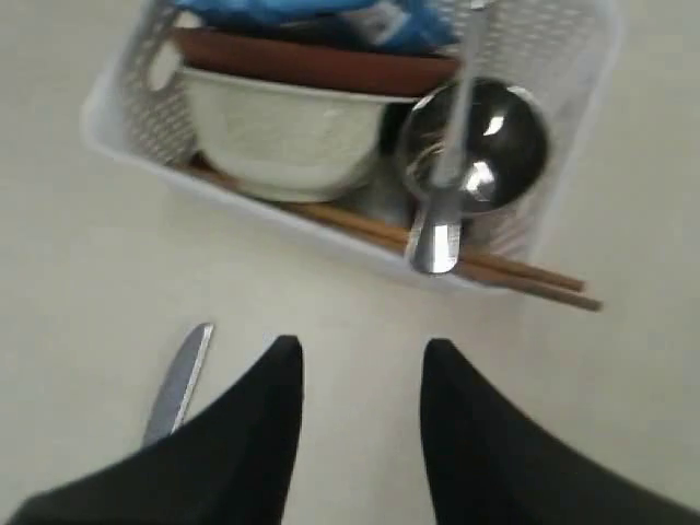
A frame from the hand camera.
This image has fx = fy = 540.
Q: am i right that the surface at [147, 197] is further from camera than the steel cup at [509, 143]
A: yes
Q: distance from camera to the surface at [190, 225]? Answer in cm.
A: 32.5 centimeters from the camera.
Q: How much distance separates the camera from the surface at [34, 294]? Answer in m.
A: Its depth is about 0.320 meters.
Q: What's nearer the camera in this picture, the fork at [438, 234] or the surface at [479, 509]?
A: the surface at [479, 509]
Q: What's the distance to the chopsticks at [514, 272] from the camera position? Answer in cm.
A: 21.8 centimeters, roughly.
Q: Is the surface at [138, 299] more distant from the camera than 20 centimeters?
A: yes
